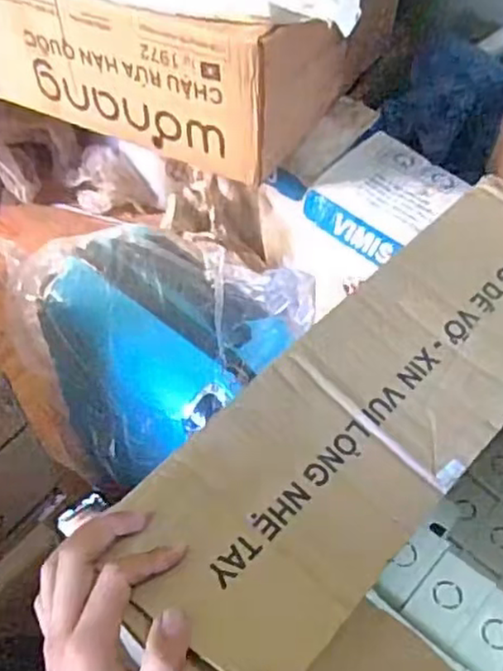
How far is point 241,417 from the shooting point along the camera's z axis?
433 mm

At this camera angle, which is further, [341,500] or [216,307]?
[216,307]

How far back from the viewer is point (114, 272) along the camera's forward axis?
790 millimetres

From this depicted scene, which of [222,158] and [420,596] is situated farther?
[222,158]

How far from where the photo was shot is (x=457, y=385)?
0.471 metres

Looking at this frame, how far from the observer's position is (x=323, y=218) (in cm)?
120.7

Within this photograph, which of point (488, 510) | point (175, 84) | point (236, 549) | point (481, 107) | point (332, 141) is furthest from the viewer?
point (481, 107)

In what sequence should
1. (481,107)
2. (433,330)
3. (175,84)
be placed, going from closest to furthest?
(433,330)
(175,84)
(481,107)

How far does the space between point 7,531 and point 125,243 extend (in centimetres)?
36.2

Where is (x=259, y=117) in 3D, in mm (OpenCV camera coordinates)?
(14, -332, 1107)

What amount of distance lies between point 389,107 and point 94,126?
67.9 centimetres

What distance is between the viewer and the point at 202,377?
715mm

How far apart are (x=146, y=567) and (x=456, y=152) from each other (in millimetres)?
1410

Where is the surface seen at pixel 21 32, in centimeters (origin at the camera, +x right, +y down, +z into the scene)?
(-39.6, -51.0, 125.2)

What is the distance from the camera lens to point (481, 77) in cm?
157.7

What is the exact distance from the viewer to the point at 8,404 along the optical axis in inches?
24.57

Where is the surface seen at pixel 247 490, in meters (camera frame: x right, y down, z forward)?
(-0.002, 0.098, 0.406)

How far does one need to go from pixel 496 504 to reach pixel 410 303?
0.231 metres

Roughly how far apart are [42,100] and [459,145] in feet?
2.894

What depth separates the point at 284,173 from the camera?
1296mm

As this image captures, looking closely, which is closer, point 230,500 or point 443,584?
point 230,500

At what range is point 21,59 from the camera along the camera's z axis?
1329 millimetres

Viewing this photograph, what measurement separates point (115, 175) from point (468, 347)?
134.9 centimetres
